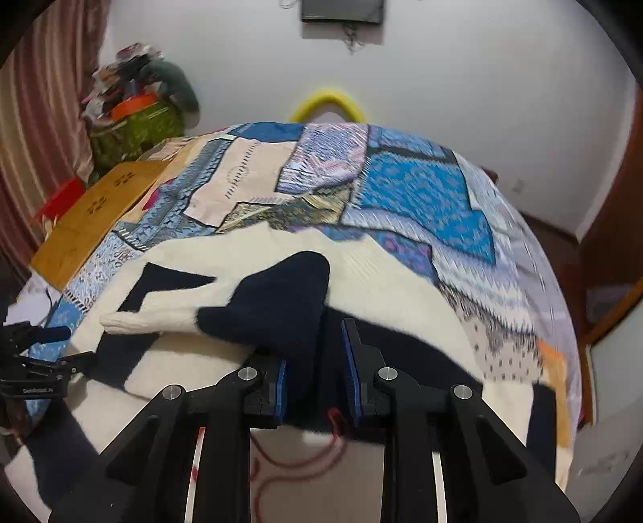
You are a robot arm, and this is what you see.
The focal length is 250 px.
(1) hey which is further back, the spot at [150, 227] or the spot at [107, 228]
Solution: The farther one is the spot at [107, 228].
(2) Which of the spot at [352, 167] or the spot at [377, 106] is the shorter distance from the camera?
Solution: The spot at [352, 167], by the look of it.
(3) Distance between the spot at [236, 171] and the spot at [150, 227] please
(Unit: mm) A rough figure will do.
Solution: 235 mm or so.
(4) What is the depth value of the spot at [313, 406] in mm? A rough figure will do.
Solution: It's 158 mm away.
